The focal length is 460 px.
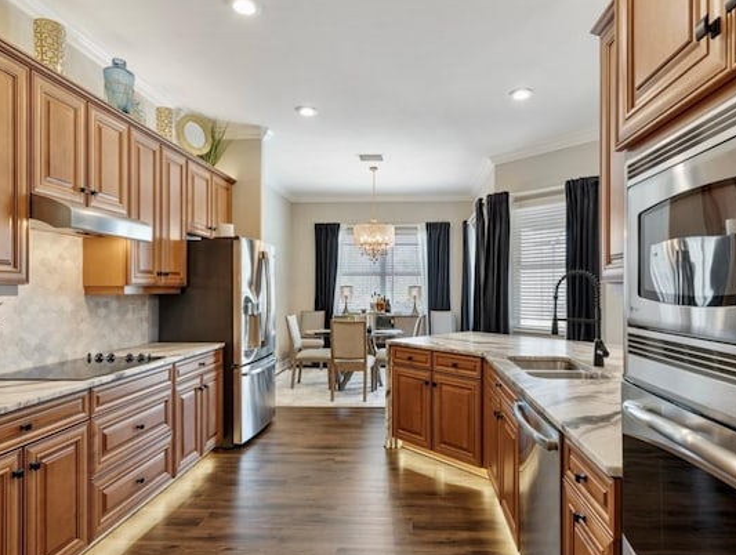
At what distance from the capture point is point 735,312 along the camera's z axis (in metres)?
0.65

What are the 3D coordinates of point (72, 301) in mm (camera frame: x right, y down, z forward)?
(-1829, 153, 2955)

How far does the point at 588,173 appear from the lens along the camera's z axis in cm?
426

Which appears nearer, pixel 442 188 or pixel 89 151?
pixel 89 151

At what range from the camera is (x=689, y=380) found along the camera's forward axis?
0.78 meters

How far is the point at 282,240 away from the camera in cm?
733

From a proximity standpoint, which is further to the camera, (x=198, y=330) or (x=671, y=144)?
(x=198, y=330)

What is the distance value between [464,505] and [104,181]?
9.58 ft

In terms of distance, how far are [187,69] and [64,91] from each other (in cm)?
102

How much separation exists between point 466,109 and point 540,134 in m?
0.96

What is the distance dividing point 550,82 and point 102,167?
306 centimetres

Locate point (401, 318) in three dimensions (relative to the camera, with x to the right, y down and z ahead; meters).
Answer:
(0.57, 0.69, 7.69)

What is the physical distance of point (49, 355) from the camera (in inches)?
108

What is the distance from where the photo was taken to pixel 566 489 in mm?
1456

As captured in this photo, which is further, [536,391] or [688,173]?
[536,391]

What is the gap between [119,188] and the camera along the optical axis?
2976 millimetres

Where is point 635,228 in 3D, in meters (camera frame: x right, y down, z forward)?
(0.60, -0.11, 1.00)

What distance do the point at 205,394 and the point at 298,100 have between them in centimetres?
244

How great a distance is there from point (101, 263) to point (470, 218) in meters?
5.14

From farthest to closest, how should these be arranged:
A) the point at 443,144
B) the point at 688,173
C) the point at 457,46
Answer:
the point at 443,144, the point at 457,46, the point at 688,173

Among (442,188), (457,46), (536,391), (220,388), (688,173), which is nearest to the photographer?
(688,173)

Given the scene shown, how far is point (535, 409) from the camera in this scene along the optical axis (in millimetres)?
1811

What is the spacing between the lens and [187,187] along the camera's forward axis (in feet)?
12.4
